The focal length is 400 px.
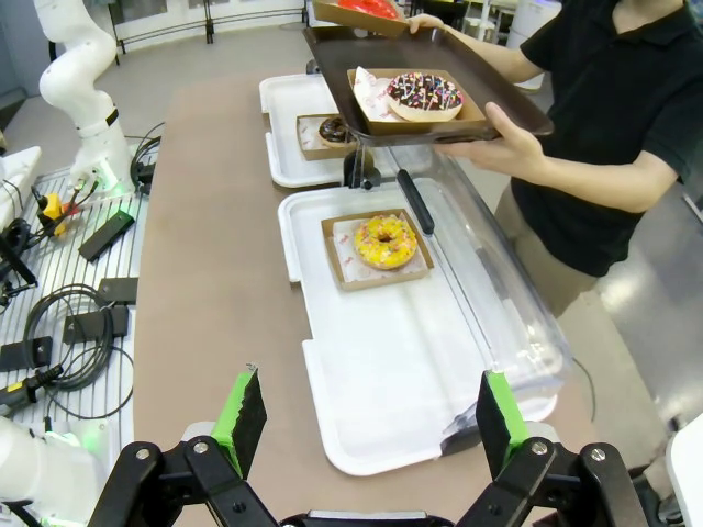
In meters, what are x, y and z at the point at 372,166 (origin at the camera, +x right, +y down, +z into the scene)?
(0.035, -0.182, 0.663)

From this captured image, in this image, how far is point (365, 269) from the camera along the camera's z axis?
59.4 centimetres

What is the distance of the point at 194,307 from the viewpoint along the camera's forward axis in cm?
55.3

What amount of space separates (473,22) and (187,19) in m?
2.723

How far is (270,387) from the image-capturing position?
0.487 meters

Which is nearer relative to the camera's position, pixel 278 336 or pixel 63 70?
pixel 278 336

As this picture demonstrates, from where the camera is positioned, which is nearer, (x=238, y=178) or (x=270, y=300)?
(x=270, y=300)

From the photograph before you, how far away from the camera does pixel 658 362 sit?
4.790 feet

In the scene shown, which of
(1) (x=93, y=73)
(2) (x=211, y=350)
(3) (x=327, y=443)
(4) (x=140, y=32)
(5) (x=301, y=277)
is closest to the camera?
(3) (x=327, y=443)

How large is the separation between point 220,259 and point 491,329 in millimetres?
424

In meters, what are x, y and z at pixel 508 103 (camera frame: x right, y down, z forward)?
(0.234, -0.255, 0.534)

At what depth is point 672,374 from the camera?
4.657 ft

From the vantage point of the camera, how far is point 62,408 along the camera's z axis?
0.562m

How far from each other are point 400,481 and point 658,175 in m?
0.515

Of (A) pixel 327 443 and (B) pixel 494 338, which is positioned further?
(B) pixel 494 338

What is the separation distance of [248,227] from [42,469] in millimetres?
498

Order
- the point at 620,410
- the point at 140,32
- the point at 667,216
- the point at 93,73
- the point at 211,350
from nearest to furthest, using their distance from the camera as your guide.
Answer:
the point at 211,350 → the point at 93,73 → the point at 620,410 → the point at 667,216 → the point at 140,32

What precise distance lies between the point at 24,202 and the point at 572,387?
1367 mm

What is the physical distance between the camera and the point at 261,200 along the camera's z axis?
694 millimetres

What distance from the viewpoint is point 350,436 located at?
0.444 m

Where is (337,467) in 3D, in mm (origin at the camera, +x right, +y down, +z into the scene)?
(-16, 214, 407)

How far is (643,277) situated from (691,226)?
0.951 m

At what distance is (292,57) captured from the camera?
2.917 meters
